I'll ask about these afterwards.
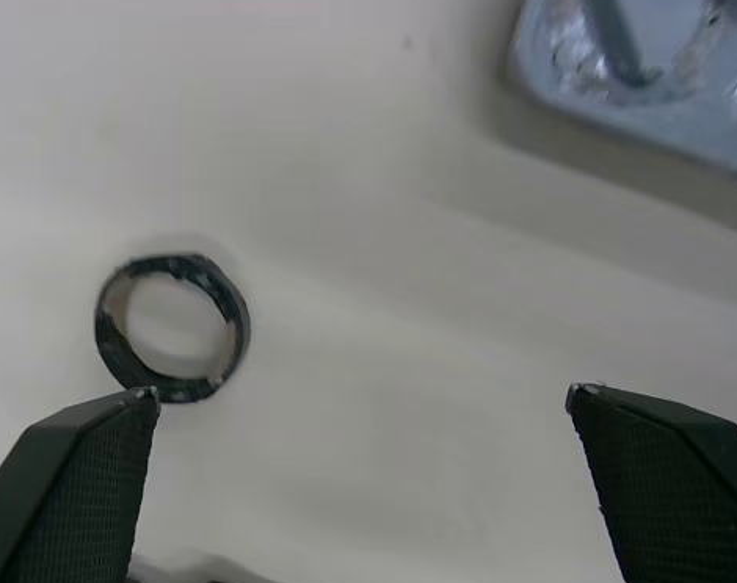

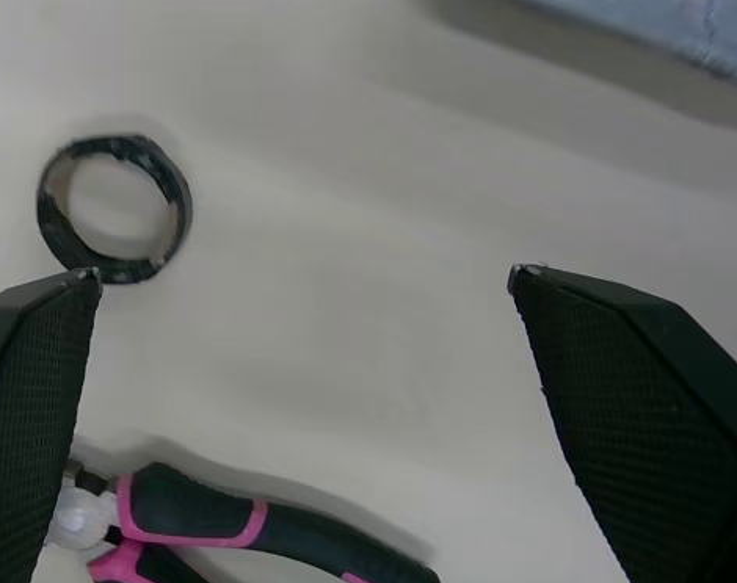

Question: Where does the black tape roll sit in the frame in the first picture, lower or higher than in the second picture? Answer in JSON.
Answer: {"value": "lower"}

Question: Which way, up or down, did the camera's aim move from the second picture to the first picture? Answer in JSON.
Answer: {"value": "up"}

